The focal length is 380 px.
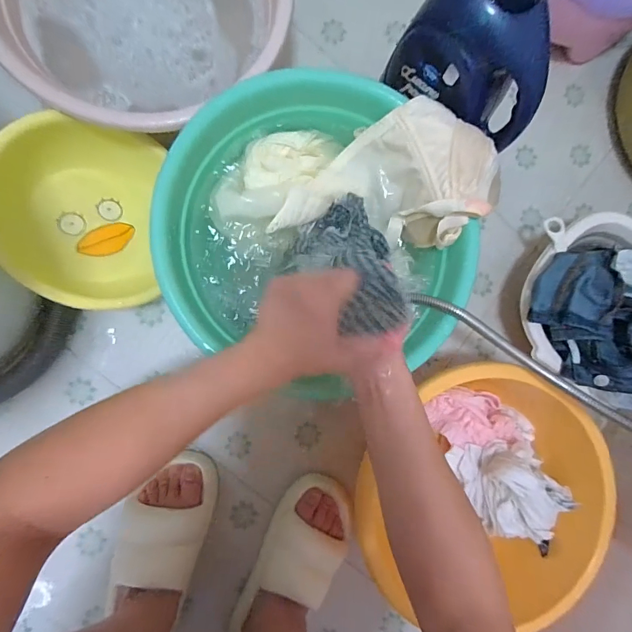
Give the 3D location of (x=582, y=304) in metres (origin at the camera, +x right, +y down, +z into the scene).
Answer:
(0.356, -0.015, 0.500)

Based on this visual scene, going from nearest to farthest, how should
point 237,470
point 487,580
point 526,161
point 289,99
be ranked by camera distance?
point 487,580, point 289,99, point 237,470, point 526,161

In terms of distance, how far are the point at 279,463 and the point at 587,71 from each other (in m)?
0.849

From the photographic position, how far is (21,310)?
508mm

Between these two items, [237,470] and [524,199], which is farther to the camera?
[524,199]

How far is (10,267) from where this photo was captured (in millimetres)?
415

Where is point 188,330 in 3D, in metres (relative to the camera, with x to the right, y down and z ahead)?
(-0.143, 0.016, 0.420)

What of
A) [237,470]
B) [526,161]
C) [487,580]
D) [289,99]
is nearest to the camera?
[487,580]

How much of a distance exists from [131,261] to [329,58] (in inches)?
17.58

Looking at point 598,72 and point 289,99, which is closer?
point 289,99

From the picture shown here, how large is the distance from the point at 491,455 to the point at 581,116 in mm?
608

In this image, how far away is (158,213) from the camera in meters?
0.413

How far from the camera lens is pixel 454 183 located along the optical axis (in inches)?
17.77

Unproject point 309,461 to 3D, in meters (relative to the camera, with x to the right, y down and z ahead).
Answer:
(-0.010, 0.225, 0.580)

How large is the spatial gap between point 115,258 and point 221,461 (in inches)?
13.10

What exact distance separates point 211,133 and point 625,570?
0.770 meters

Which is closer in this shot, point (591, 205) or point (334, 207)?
point (334, 207)

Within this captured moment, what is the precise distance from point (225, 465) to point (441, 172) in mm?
506

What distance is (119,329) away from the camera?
0.546 metres

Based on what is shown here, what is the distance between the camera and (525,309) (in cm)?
54.9

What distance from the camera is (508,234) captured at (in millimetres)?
645

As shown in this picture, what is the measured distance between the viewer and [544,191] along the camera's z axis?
64.4cm

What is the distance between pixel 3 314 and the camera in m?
0.488
